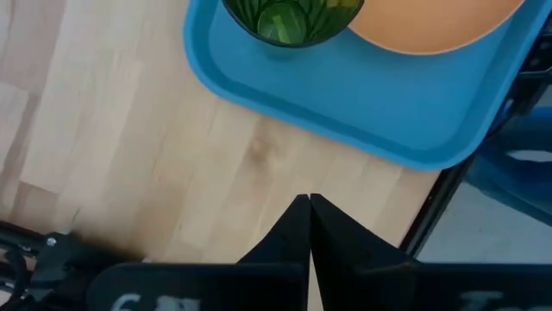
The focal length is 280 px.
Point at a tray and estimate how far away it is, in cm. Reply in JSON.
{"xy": [405, 106], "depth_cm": 34.3}
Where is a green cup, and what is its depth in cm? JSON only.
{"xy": [288, 22], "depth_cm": 31.0}
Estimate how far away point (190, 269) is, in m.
0.035
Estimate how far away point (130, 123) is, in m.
0.325
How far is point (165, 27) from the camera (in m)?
0.306
